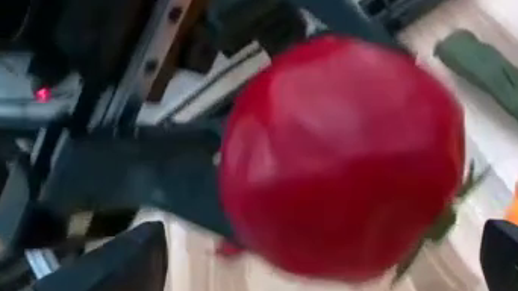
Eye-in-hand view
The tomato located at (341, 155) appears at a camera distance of 10.4cm.
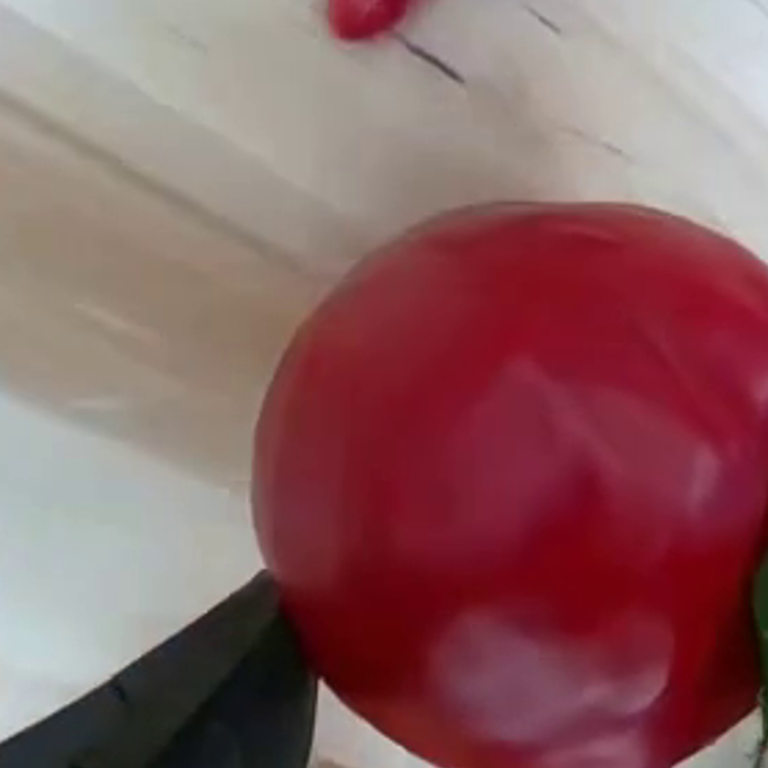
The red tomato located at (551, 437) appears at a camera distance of 7.8cm.
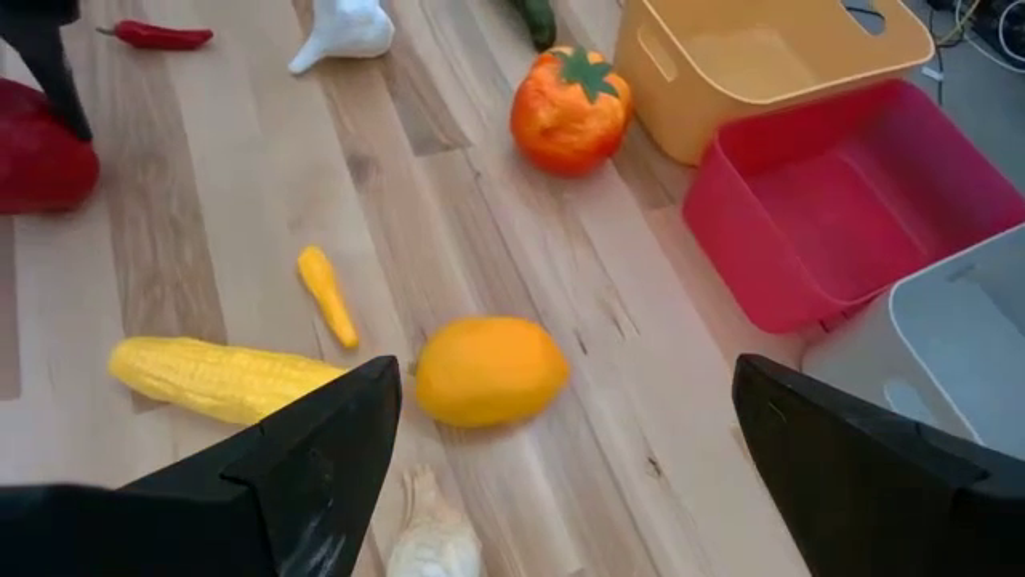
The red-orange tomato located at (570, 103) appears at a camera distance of 30.6cm.
